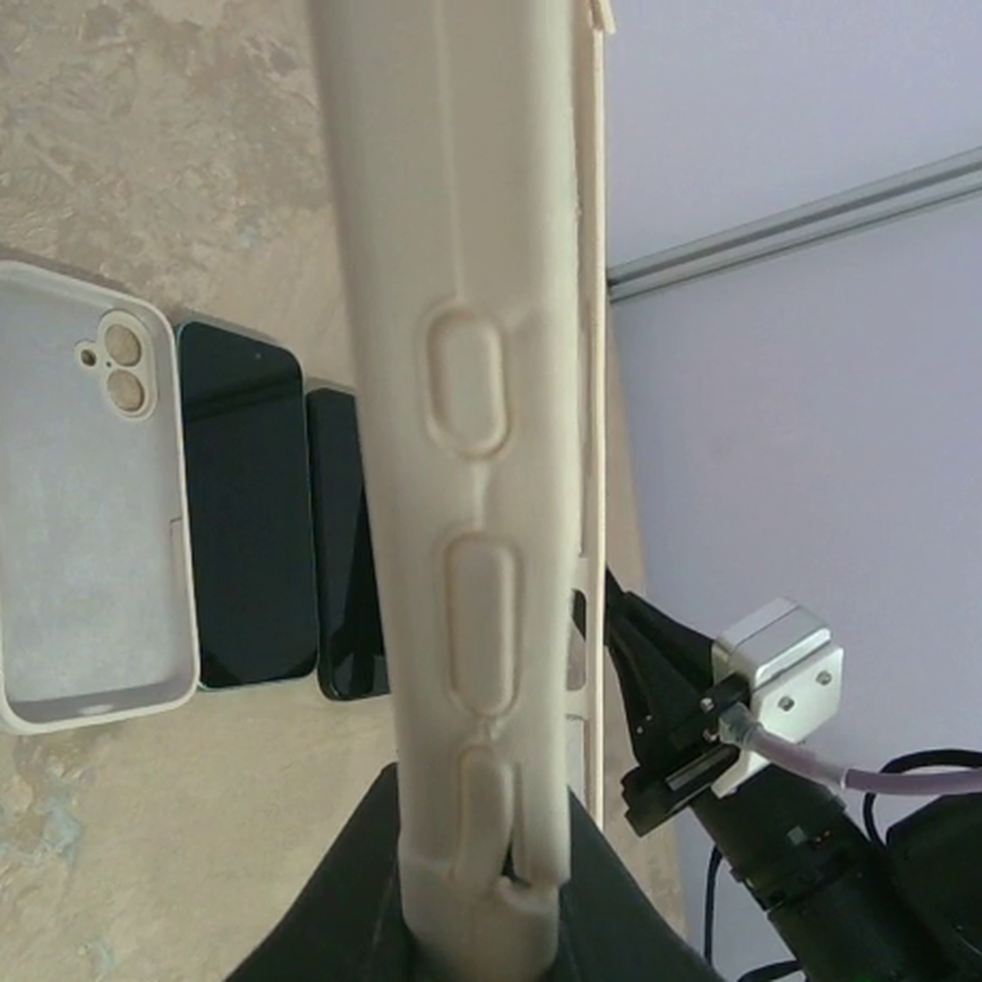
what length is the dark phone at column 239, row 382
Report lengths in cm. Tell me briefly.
around 14.4 cm
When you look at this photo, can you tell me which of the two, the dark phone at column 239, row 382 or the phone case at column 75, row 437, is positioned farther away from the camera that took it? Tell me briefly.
Looks like the dark phone.
